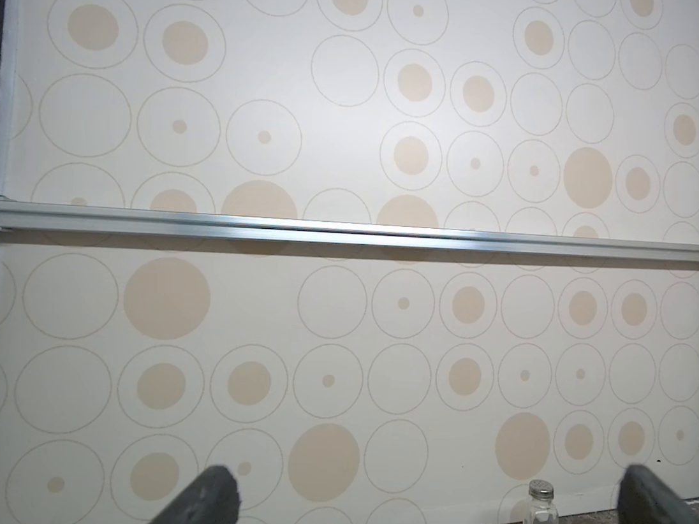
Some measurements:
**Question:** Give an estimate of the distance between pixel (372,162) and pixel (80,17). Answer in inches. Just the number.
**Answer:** 16.8

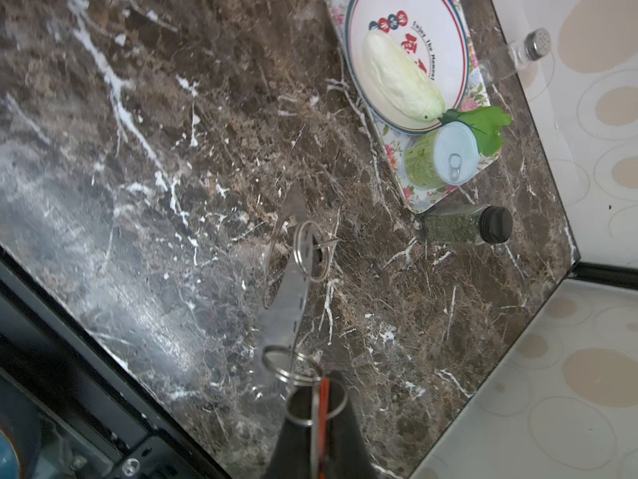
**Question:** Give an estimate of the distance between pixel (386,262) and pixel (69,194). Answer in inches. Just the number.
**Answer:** 14.7

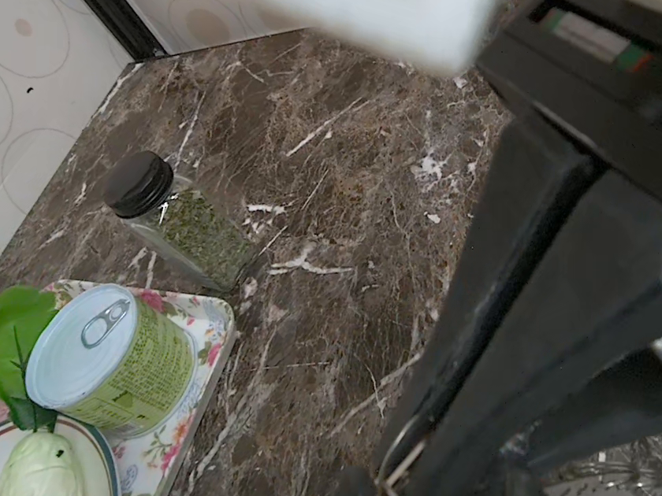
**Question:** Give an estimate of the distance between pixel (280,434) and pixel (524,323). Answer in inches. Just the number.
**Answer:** 11.0

